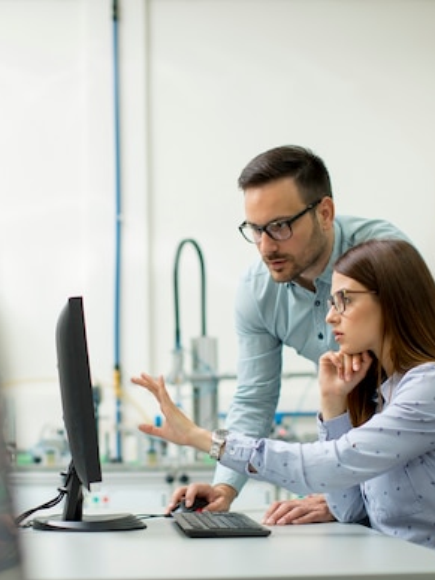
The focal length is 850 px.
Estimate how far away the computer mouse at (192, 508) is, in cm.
179.5
